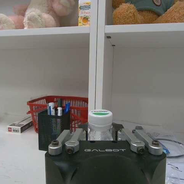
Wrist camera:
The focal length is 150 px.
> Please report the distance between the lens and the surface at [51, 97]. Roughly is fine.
26 inches
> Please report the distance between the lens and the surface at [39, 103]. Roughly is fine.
24 inches
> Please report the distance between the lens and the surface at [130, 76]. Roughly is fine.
24 inches
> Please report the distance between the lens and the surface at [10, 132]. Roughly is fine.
22 inches
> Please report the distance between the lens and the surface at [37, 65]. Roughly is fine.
27 inches
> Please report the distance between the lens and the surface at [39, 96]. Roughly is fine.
28 inches
